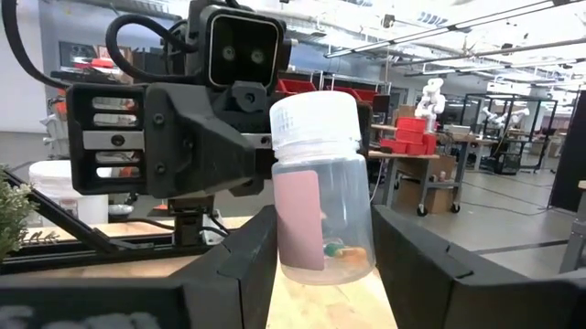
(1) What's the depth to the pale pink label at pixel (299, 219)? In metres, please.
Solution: 0.096 m
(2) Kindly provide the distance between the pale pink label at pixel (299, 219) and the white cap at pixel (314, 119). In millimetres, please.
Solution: 33 mm
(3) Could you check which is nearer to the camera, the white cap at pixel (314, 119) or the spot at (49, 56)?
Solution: the white cap at pixel (314, 119)
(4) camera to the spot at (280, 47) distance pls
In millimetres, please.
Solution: 197 mm
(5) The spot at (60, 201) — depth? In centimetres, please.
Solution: 192.3 cm
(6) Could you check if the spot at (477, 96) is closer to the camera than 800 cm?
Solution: yes
